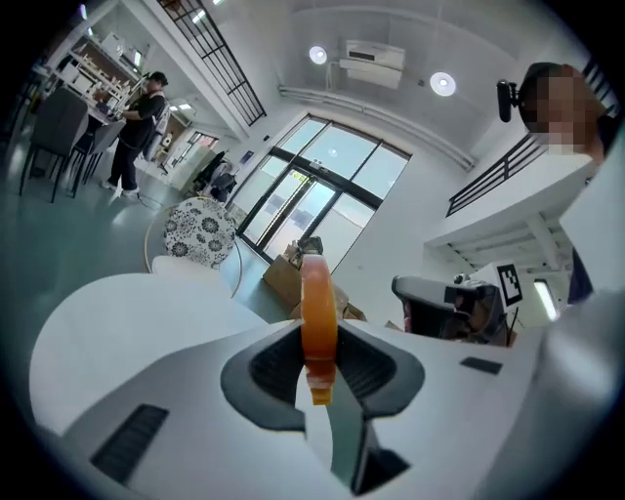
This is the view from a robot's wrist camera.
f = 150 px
Of the two, point <266, 224> and the slice seen at <319, 304>, the farther is point <266, 224>.
From the camera's viewpoint, the farther of point <417, 295> and point <387, 279> is point <387, 279>.
The z-distance from the camera to point <339, 211> is 3.34 m.
Measured from the camera, point <208, 195> is 3.11 m away.
Measured in 3D, the distance from the slice seen at <319, 304> to point <339, 211> is 3.42 m.
